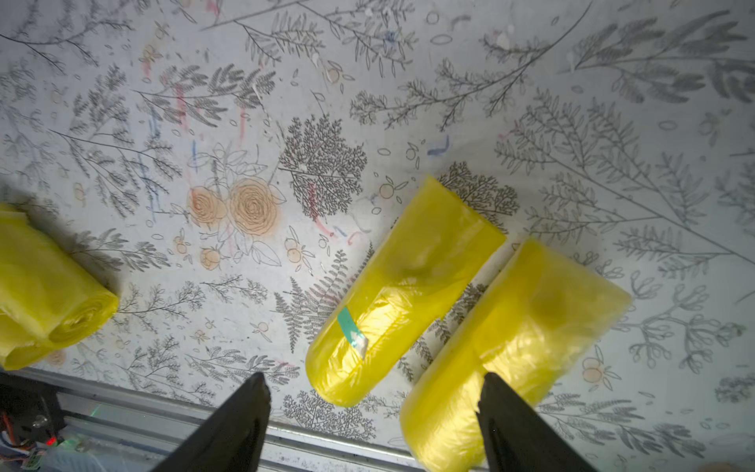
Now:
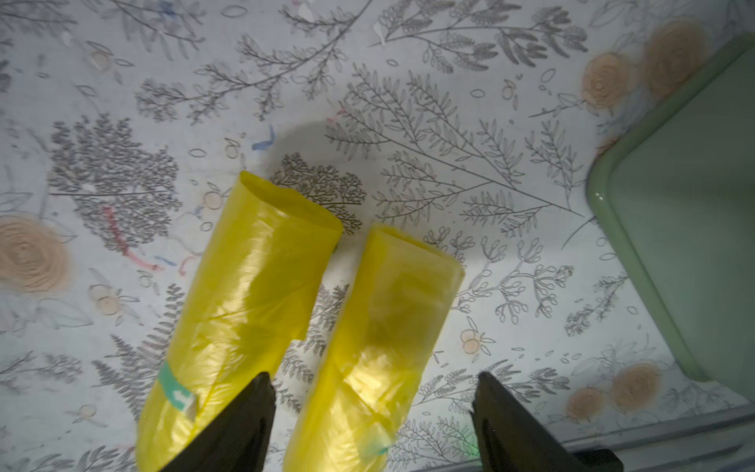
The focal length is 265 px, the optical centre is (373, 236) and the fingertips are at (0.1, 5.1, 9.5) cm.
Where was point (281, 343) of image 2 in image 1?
[429, 319]
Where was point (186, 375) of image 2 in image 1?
[363, 322]
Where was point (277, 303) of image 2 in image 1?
[445, 287]
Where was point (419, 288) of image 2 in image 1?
[580, 306]
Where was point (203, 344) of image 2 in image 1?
[384, 303]
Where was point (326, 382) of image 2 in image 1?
[460, 362]
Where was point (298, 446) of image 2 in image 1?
[417, 407]
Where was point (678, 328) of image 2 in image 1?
out of view
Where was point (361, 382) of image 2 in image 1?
[500, 371]
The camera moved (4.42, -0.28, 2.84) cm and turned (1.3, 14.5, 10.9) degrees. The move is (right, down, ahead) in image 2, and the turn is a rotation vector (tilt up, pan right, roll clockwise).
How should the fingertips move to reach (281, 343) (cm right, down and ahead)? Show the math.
Same point in image 1: (429, 319)
Lens distortion: small
Corrected for the turn = (429, 319) rotated by (-1.3, -14.5, -10.9) degrees = (377, 318)
Disparity in x = 377 - 281 = 96 px
Pixels from centre = 377 - 373 = 4 px
Depth = (focal length * move right - pixels from centre * move ahead) / disparity = (265 * 4.42 - 4 * 2.84) / 96 = (1171.3 - 11.36) / 96 = 1159.94 / 96 = 12.1 cm
Right of the camera ≈ -4.2 cm
Down from the camera ≈ 4.6 cm
From the fingertips = (right, down, depth) - fingertips = (-4.2, 4.6, 12.1) - (0.1, 5.1, 9.5) = (-4.3, -0.5, 2.6) cm
Between the fingers? no
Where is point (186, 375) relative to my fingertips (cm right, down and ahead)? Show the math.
Same point in image 1: (363, 322)
Lens distortion: small
Corrected for the turn = (363, 322) rotated by (-1.3, -14.5, -10.9) degrees = (312, 339)
Disparity in x = 312 - 186 = 126 px
Pixels from centre = 312 - 373 = -61 px
Depth = (focal length * move right - pixels from centre * move ahead) / disparity = (265 * 4.42 - (-61) * 2.84) / 126 = (1171.3 - (-173.24)) / 126 = 1344.54 / 126 = 10.7 cm
Right of the camera ≈ -7.6 cm
Down from the camera ≈ 5.2 cm
From the fingertips = (right, down, depth) - fingertips = (-7.6, 5.2, 10.7) - (0.1, 5.1, 9.5) = (-7.7, 0.1, 1.2) cm
Between the fingers? no
